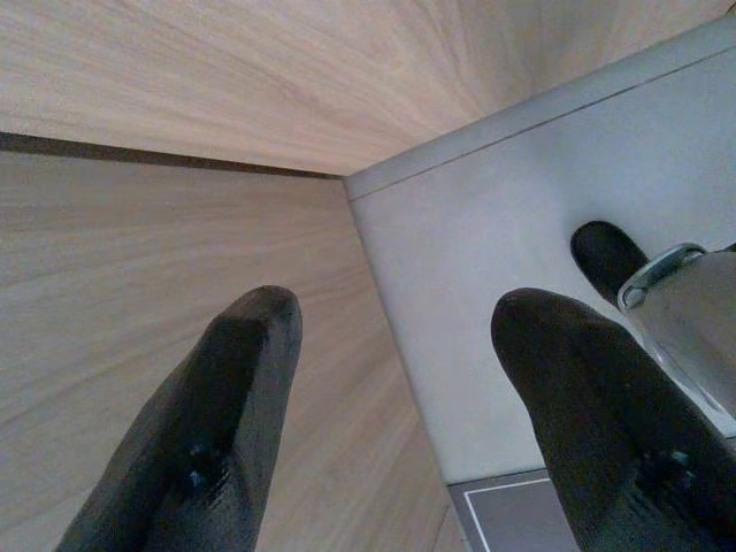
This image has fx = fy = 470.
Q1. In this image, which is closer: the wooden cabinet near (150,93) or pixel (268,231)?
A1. The wooden cabinet near (150,93), I think.

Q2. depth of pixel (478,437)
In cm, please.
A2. Approximately 72.5 cm.

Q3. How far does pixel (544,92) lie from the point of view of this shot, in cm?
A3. That's 60.2 cm.

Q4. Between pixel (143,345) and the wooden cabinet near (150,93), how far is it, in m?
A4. They're about 0.170 m apart.

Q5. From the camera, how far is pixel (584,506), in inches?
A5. It's 2.7 in away.

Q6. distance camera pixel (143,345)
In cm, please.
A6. About 32.6 cm from the camera.

